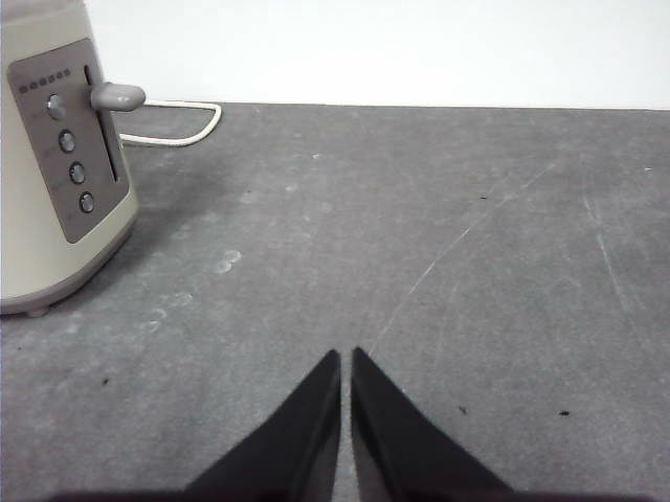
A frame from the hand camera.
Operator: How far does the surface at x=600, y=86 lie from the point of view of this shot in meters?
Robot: 0.661
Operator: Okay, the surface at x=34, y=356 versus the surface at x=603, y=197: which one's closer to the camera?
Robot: surface at x=34, y=356
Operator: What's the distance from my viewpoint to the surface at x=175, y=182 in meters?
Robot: 0.475
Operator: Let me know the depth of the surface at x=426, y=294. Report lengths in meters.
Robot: 0.331
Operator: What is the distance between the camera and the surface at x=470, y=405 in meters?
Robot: 0.253
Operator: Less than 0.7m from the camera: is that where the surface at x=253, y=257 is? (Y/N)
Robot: Y.
